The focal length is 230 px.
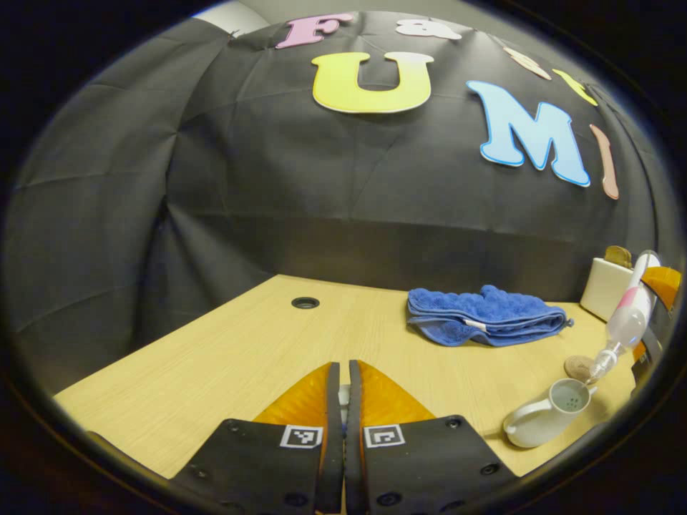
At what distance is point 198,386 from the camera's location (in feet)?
0.661

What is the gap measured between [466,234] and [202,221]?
0.716 metres

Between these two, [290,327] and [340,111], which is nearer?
[290,327]

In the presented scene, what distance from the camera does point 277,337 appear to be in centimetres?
35.2

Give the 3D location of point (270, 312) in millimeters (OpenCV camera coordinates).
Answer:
(-151, 128, 443)

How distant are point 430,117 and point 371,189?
0.269m

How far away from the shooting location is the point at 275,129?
505 millimetres

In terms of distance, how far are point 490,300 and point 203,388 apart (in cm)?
54.4

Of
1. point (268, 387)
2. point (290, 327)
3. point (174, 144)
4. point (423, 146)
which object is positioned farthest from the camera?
point (174, 144)

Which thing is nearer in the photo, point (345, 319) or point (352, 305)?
point (345, 319)

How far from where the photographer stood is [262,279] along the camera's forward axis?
655 mm

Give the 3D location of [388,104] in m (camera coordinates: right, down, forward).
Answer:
(0.114, -0.431, 0.438)

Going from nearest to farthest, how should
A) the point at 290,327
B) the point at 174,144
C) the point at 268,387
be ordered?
the point at 268,387 < the point at 290,327 < the point at 174,144

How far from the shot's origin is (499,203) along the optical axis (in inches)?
17.22

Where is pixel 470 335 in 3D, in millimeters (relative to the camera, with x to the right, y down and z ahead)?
(215, 149, 323)

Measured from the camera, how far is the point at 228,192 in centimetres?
56.3

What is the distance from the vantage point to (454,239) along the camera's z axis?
485 mm

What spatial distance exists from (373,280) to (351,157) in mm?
347

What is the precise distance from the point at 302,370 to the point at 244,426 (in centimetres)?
23.8

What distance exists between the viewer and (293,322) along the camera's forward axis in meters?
0.409

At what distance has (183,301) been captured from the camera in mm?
597

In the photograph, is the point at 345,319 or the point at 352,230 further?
the point at 352,230

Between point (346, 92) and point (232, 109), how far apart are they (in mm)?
354
